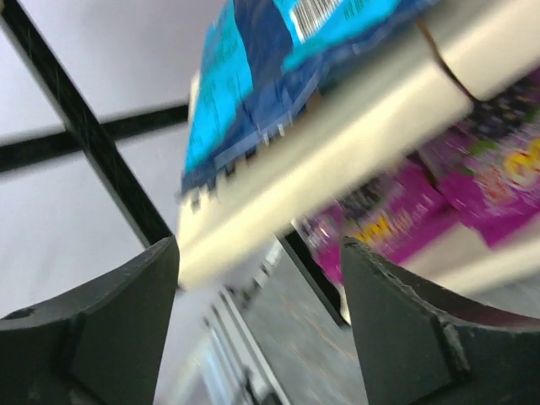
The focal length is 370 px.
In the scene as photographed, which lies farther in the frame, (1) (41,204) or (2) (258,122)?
(1) (41,204)

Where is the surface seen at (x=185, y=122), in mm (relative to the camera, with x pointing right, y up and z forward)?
(-89, 84, 381)

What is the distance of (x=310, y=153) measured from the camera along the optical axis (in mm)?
189

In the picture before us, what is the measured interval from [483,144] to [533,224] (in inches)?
2.69

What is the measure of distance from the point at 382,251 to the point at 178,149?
0.328 meters

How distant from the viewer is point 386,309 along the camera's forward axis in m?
0.094

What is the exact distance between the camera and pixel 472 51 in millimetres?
137

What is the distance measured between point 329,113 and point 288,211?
0.057 metres

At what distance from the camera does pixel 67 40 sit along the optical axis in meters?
0.425

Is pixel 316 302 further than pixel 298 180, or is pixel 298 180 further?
pixel 316 302

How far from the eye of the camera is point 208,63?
26.7 cm

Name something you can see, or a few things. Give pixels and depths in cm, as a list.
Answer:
- purple bag (531,169): 25.7 cm
- blue bag (278,68): 18.3 cm

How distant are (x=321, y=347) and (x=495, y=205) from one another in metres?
0.258

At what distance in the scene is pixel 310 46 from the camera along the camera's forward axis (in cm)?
17.1

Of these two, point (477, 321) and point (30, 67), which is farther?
point (30, 67)

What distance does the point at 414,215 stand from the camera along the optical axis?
1.067 feet

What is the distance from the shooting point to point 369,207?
0.359m

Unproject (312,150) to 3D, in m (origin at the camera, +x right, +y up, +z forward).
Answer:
(0.022, 0.027, 0.189)
